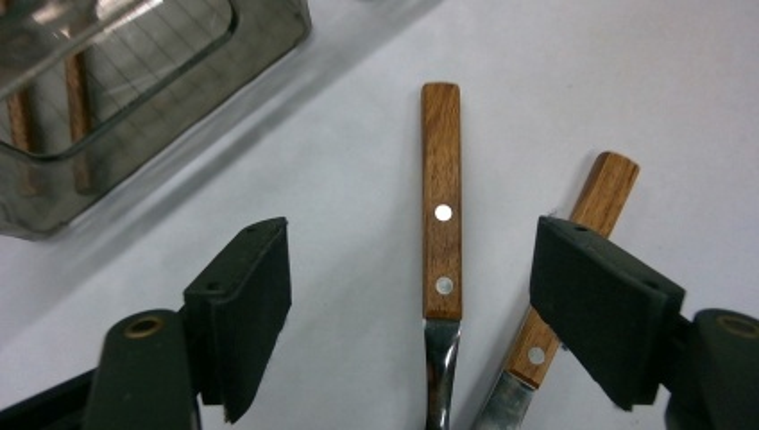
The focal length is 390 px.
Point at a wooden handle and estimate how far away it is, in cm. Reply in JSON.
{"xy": [441, 111], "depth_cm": 16.0}
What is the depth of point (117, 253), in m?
0.15
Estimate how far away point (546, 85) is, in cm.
17.6
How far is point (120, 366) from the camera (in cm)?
5.5
